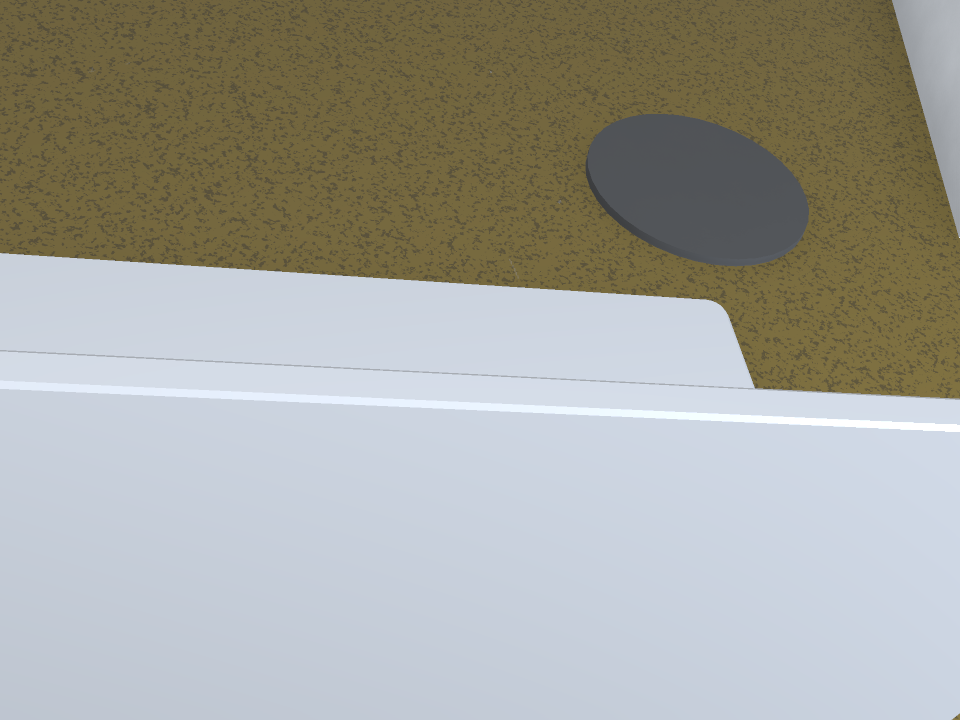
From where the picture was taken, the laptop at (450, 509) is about 0.304 m away.
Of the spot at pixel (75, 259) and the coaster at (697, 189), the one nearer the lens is the spot at pixel (75, 259).
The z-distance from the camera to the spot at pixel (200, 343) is 0.529 m.
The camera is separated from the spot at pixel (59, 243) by 0.568 m.
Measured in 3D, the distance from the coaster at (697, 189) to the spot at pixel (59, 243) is 0.278 m.
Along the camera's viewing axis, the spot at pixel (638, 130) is 0.698 m out.
